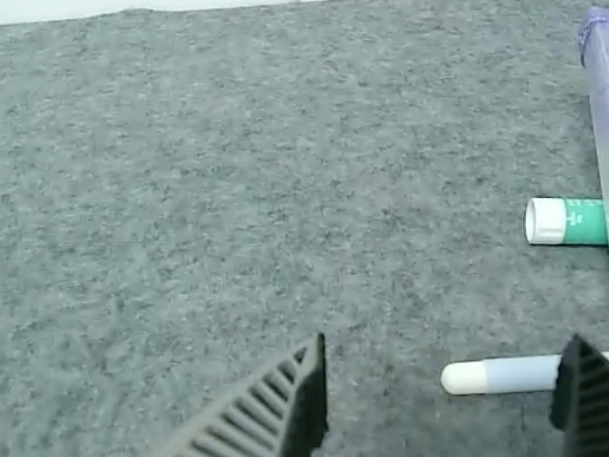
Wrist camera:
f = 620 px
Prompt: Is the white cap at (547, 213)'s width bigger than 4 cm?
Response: no

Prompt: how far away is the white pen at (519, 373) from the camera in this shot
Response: Relative to the camera, the white pen at (519, 373) sits at a depth of 22.2 cm.

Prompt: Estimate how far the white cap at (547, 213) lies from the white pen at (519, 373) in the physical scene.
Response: The distance separating the white pen at (519, 373) and the white cap at (547, 213) is roughly 7.6 cm.

